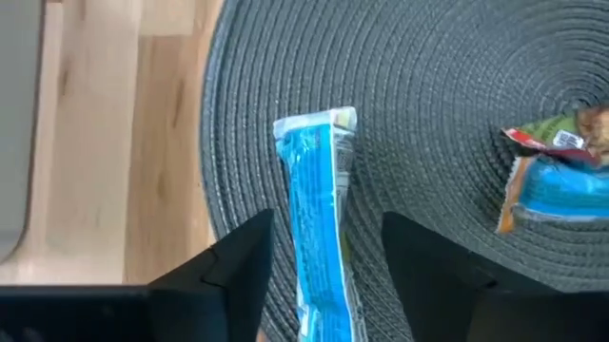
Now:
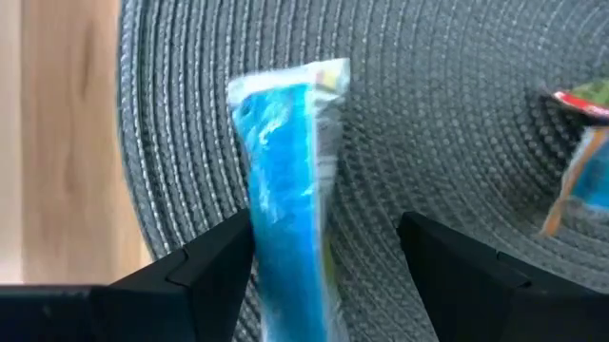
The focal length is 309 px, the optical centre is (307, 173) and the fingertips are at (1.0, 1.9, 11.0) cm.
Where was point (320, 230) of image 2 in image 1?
[338, 223]
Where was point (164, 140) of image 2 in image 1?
[230, 156]
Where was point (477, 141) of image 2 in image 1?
[454, 162]
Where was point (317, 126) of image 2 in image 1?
[336, 152]
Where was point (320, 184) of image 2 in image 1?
[338, 190]
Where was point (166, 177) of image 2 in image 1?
[230, 183]
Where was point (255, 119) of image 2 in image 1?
[293, 147]
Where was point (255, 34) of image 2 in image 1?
[296, 85]
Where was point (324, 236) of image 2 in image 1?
[341, 227]
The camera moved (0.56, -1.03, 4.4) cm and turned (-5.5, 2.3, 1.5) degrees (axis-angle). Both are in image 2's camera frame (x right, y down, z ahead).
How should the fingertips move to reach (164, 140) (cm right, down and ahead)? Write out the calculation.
In image 1: (230, 156)
Lens distortion: small
Without the rotation = (230, 156) rotated by (5.5, -2.3, -1.5) degrees = (215, 128)
Parallax in x = 215 − 164 = 51 px
Pixels from centre = 215 − 307 = -92 px
Depth = (focal length × move right − pixels from centre × move ahead) / parallax = (309 × 0.56 − (-92) × 4.4) / 51 = (173.04 − (-404.8)) / 51 = 577.84 / 51 = 11.3 cm
Right of the camera = (x − centre x) × depth / focal length = (164 − 307) × 11.3 / 309 = -5.2 cm
Down from the camera = (y − centre y) × depth / focal length = (140 − 173) × 11.3 / 309 = -1.2 cm
From the fingertips = (right, down, depth) − fingertips = (-5.2, -1.2, 11.3) − (1.0, 1.9, 11.0) = (-6.2, -3.1, 0.3) cm
Would the fingertips close on that exact spot? no
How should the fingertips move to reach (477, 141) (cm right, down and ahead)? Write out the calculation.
In image 1: (454, 162)
Lens distortion: small
Without the rotation = (454, 162) rotated by (5.5, -2.3, -1.5) degrees = (440, 129)
Parallax in x = 440 − 477 = -37 px
Pixels from centre = 440 − 307 = 133 px
Depth = (focal length × move right − pixels from centre × move ahead) / parallax = (309 × 0.56 − 133 × 4.4) / (-37) = (173.04 − 585.2) / (-37) = -412.16 / (-37) = 11.1 cm
Right of the camera = (x − centre x) × depth / focal length = (477 − 307) × 11.1 / 309 = 6.1 cm
Down from the camera = (y − centre y) × depth / focal length = (141 − 173) × 11.1 / 309 = -1.1 cm
From the fingertips = (right, down, depth) − fingertips = (6.1, -1.1, 11.1) − (1.0, 1.9, 11.0) = (5.1, -3.0, 0.1) cm
Would the fingertips close on that exact spot? no
